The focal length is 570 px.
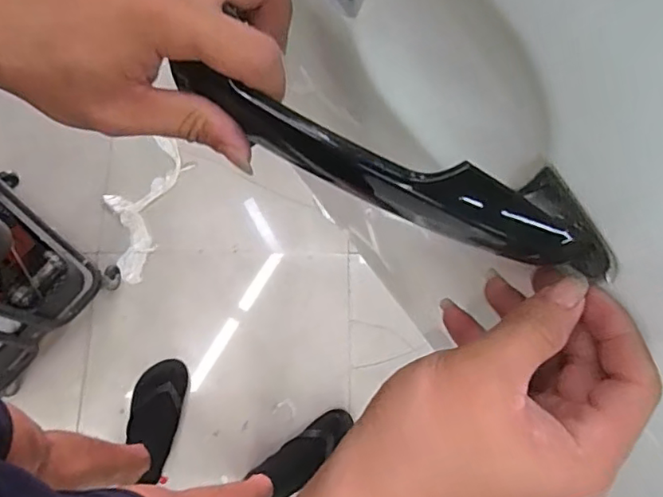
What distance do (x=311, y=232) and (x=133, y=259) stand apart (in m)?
0.436

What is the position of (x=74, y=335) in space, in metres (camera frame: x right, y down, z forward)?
(-0.657, 0.223, 1.441)

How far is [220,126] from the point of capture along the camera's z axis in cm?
25.6

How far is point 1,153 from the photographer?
1580mm

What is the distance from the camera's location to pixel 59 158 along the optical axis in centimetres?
163.4

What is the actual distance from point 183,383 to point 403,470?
45.20 inches

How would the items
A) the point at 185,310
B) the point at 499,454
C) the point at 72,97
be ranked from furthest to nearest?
the point at 185,310, the point at 72,97, the point at 499,454

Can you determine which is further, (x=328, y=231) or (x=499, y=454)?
(x=328, y=231)

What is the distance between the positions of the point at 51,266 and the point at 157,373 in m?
0.325

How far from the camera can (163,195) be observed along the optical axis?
1.432 metres

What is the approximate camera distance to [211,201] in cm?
139.5

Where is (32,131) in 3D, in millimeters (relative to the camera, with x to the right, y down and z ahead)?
(-837, -329, 1575)

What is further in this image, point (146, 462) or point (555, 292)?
point (146, 462)

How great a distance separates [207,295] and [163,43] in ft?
3.864

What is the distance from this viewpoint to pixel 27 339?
1.132 metres

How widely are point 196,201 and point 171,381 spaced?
439mm

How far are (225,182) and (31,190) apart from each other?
2.156 ft

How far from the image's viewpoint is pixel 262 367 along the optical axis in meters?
1.362

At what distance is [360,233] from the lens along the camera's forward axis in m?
1.390

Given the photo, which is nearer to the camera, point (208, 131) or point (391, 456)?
point (391, 456)

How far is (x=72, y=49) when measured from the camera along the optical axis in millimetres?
225

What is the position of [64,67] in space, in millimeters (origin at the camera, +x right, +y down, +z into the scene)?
(-107, -73, 226)

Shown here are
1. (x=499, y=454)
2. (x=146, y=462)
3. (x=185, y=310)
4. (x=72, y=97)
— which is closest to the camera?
(x=499, y=454)
